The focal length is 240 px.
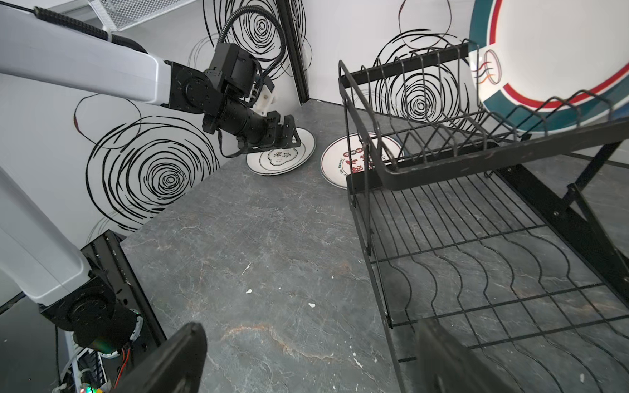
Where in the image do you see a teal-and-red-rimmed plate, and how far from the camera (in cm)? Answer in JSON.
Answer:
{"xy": [568, 38], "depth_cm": 23.0}

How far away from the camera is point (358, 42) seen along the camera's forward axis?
0.683 m

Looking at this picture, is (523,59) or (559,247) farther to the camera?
(559,247)

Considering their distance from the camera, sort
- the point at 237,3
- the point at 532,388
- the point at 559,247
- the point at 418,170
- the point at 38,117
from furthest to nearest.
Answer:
the point at 237,3 → the point at 38,117 → the point at 559,247 → the point at 532,388 → the point at 418,170

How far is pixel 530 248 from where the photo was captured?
1.148 feet

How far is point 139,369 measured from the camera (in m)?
0.068

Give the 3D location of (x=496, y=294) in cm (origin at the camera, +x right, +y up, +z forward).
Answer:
(23.8, -12.0, 32.0)

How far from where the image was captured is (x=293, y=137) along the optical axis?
498mm

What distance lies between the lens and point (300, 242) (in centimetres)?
46.5

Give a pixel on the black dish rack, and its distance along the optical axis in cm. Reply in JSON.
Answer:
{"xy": [475, 241], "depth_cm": 37.5}

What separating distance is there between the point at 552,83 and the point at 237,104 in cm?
40.7

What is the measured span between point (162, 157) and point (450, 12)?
762mm

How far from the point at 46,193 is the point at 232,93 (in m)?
0.474

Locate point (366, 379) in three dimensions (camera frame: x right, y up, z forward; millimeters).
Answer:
(66, -218, 306)

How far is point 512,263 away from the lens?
34.2 cm

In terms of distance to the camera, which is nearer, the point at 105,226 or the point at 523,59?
the point at 523,59

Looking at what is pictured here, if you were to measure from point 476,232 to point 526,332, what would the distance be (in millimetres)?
136

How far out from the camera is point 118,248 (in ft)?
1.825

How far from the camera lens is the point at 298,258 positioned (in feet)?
1.449
